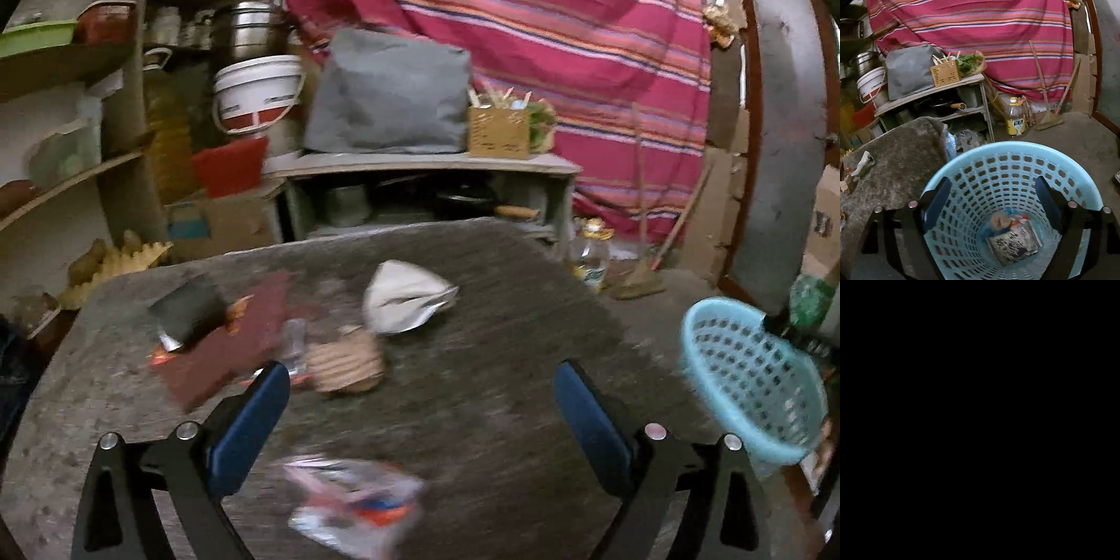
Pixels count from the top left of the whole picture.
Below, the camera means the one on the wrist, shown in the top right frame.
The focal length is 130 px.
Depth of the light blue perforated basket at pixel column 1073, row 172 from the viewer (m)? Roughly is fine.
0.16
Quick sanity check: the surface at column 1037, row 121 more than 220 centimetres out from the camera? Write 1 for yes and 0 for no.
0
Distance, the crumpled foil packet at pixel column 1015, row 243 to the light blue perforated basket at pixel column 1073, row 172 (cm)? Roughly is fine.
21
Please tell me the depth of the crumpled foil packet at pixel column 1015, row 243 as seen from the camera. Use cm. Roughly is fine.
23
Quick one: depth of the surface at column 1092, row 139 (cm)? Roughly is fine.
84
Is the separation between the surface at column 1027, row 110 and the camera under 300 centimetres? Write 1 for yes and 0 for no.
1
